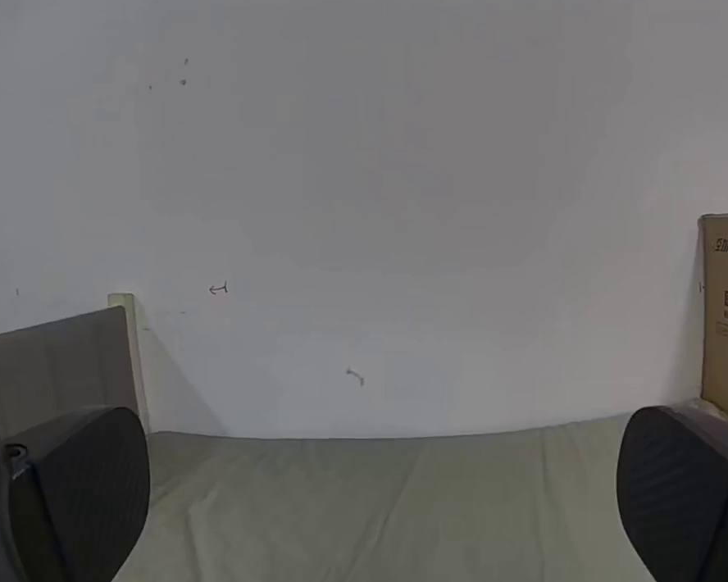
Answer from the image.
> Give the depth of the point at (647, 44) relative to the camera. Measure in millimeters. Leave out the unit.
950
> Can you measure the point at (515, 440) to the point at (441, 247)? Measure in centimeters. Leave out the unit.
49.4
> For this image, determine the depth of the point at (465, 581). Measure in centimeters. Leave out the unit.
59.9
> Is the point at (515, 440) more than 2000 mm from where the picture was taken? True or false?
False
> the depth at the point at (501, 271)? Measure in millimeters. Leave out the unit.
1073
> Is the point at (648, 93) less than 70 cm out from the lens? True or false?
False
